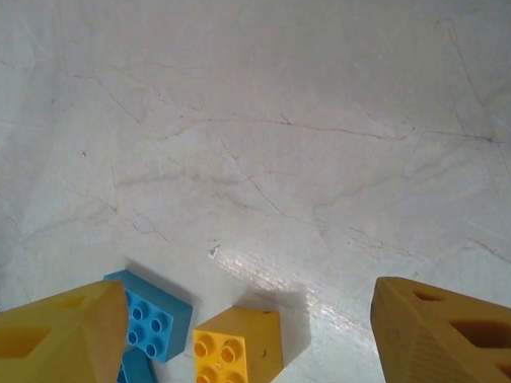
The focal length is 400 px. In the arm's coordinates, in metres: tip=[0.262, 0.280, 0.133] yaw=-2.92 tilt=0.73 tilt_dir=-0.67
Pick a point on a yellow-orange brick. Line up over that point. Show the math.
Yellow-orange brick: pixel (237, 353)
Where the gripper would land: (366, 239)
Error right in the image ≈ -0.055 m
Error up in the image ≈ -0.052 m
Image right, in the arm's axes = (cos(yaw), sin(yaw)) = (cos(-2.92), sin(-2.92)) = (-0.976, -0.220)
Image up, in the arm's axes = (-sin(yaw), cos(yaw)) = (0.220, -0.976)
Move = error right * image right + error up * image up = -0.055 * (-0.976, -0.220) + (-0.052) * (0.220, -0.976) = (0.042, 0.063) m
Goal = tip + move = (0.262, 0.280) + (0.042, 0.063) = (0.304, 0.343) m
Length of the move = sqrt(0.042^2 + 0.063^2) = 0.076 m
Lined up before moving (within 0.02 m)? 0.076 >= 0.02, so no
